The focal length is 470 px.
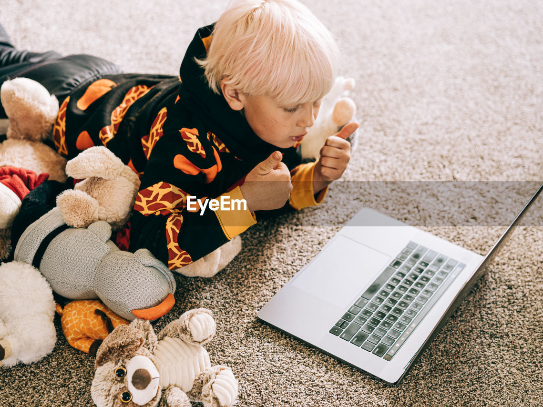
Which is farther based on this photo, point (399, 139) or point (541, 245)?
point (399, 139)

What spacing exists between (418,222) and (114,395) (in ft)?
2.06

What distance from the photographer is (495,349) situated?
2.36 feet

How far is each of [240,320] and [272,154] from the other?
267mm

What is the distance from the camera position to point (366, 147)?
109 cm

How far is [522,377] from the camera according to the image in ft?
2.25

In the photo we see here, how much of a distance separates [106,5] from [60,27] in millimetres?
176

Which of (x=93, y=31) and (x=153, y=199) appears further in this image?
(x=93, y=31)

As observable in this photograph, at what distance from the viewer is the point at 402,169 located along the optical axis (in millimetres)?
1044

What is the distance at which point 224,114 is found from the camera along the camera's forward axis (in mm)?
743

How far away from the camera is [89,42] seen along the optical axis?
52.1 inches

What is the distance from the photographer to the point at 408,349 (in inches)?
26.5

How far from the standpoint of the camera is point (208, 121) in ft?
2.48

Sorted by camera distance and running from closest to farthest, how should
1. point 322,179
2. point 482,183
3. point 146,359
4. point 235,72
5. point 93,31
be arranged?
point 146,359
point 235,72
point 322,179
point 482,183
point 93,31

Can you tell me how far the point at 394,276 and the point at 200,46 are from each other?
1.60 ft

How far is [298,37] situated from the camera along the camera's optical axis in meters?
0.67

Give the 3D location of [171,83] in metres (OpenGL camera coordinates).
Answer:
(-0.19, 0.24, -0.91)

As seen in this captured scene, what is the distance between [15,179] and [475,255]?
2.62 ft

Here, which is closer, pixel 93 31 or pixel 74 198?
pixel 74 198

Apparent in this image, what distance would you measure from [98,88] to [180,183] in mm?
373

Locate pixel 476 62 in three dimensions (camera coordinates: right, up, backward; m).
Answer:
(0.59, 0.41, -1.37)

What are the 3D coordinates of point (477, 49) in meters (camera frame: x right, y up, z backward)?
(0.62, 0.46, -1.42)

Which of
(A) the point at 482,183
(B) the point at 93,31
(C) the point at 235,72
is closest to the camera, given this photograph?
(C) the point at 235,72
